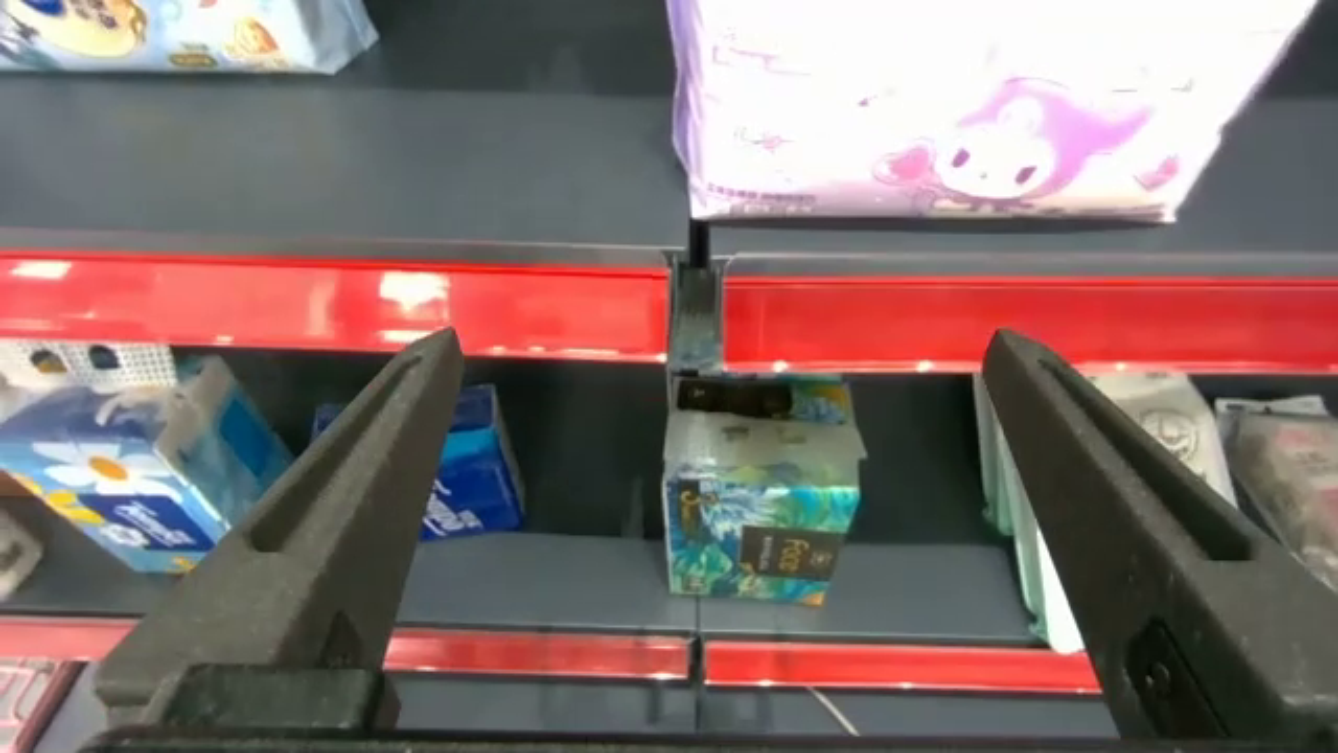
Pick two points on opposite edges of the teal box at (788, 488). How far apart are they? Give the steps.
Real size ≈ 13.0 cm
Opposite edges: (663, 482), (860, 492)
Size in pixels = √((860 − 663)² + (492 − 482)²) = 197 px
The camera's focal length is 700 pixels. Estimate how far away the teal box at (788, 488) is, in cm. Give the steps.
Depth = focal length × real size / size in pixels = 700 × 13.0 / 197 = 46.2 cm
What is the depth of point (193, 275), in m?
0.29
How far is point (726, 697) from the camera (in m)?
0.89
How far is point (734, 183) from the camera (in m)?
0.28
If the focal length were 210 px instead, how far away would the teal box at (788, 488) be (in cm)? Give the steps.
Depth = focal length × real size / size in pixels = 210 × 13.0 / 197 = 13.9 cm
